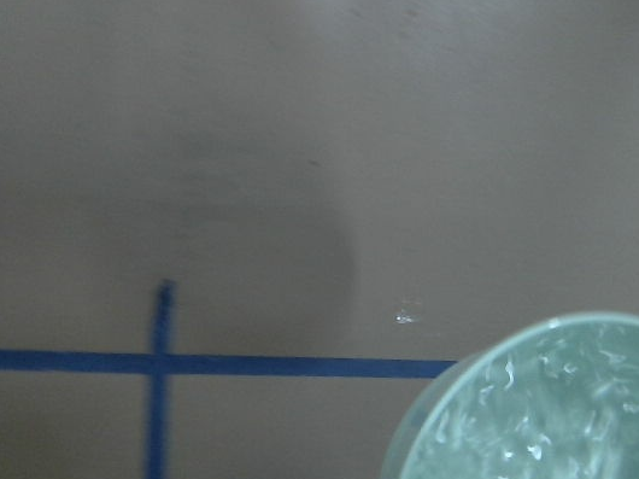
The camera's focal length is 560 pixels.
**I'd like the distance from the camera to the surface at <94, 200>. I need it in centimeters. Format: JSON**
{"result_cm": 28}

**Q: distance between the surface at <504, 471> and the surface at <147, 325>? I need it in centimeters. Format: JSON**
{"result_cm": 17}

**By what amount is the surface at <563, 146> deeper than the surface at <13, 115>? I need it in centimeters. Format: JSON**
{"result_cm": 5}

**Estimate the distance from the camera to the surface at <71, 133>. I need it in centimeters. Format: JSON**
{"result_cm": 28}

**closer one? the surface at <147, 325> / the surface at <504, 471>
Format: JSON**
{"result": "surface at <504, 471>"}

**How far off is the surface at <173, 350> from whoever took this picture? I need it in centimeters. Format: JSON**
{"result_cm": 28}

